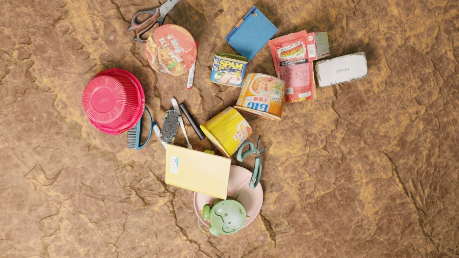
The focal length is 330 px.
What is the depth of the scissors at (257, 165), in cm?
101.5
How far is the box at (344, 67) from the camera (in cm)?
104.2
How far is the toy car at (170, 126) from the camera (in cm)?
100.2
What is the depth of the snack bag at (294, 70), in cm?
100.9
